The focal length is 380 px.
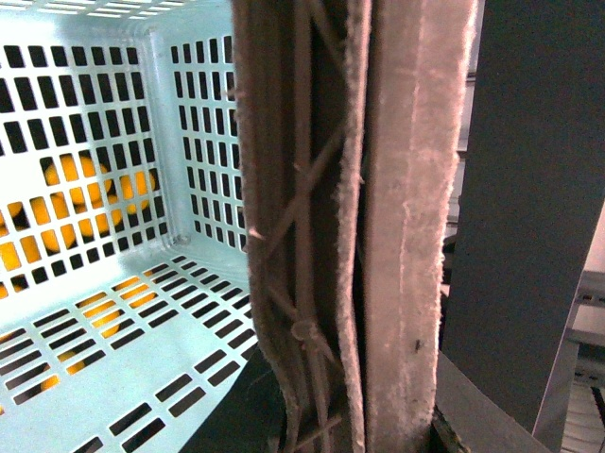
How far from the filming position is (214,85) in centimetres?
30.0

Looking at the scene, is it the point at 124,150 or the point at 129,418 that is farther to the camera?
the point at 124,150

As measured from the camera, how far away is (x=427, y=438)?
0.071 m

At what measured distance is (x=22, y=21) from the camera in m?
0.247

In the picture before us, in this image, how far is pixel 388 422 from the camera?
0.069 m

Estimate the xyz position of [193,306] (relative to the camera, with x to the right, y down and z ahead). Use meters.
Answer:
(-0.090, 0.062, 0.312)

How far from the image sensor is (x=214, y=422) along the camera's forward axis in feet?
0.217

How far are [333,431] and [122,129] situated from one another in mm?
314

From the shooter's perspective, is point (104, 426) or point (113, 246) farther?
point (113, 246)

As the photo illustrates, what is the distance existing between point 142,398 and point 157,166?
0.201 meters

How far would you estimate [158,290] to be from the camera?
0.328 m

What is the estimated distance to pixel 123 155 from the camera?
320mm

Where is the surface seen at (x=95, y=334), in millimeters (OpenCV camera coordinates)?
(-155, 77, 281)

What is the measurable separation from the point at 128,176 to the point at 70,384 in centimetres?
17.1

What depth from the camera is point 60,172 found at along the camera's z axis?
0.287 meters
